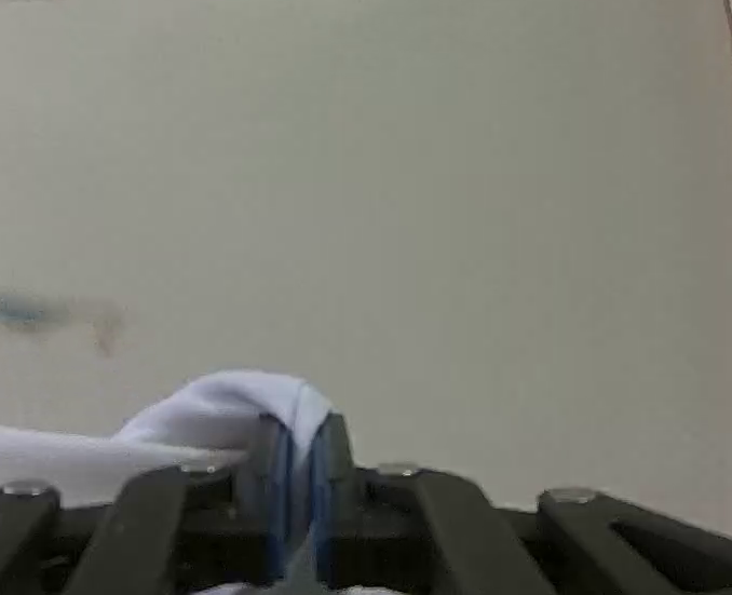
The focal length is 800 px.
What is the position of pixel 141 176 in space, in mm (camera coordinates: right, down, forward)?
(-226, -121, 783)

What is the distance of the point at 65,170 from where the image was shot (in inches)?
30.77

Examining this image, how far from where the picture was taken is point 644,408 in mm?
718

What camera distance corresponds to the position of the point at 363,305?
0.746 meters

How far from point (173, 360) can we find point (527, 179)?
0.391m

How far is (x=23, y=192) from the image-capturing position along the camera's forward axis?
0.772 m

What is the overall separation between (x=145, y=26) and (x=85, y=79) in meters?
0.094

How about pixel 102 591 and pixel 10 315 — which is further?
pixel 10 315

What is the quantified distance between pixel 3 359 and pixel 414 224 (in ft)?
1.379

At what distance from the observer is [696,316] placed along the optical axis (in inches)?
29.40

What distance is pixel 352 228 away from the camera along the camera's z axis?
30.42 inches

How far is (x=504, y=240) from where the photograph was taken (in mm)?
772

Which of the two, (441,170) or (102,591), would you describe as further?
(441,170)

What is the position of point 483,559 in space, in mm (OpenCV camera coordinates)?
(12, 26, 77)

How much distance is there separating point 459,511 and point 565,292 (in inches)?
27.18

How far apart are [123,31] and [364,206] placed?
351 mm

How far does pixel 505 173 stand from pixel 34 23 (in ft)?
1.867

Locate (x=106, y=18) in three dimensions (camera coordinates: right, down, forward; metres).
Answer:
(-0.298, -0.320, 0.850)

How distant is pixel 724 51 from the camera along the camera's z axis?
2.826ft

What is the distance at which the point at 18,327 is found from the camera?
726 millimetres

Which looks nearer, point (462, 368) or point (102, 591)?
point (102, 591)
